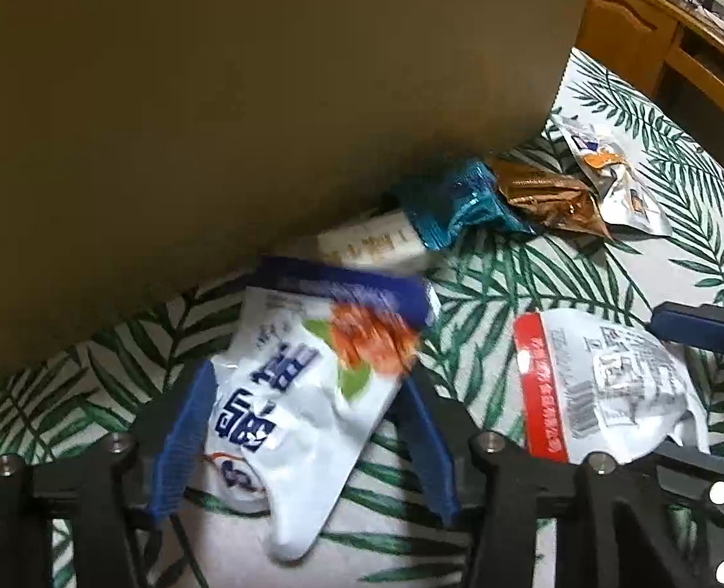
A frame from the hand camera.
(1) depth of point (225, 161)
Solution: 10.1 centimetres
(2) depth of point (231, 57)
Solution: 7.6 centimetres
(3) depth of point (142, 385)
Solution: 12.2 centimetres
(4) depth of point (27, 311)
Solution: 9.7 centimetres
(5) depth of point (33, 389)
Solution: 11.5 centimetres
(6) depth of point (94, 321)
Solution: 12.2 centimetres
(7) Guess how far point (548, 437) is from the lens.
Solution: 11.8 centimetres
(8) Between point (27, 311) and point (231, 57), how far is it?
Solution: 10.4 centimetres
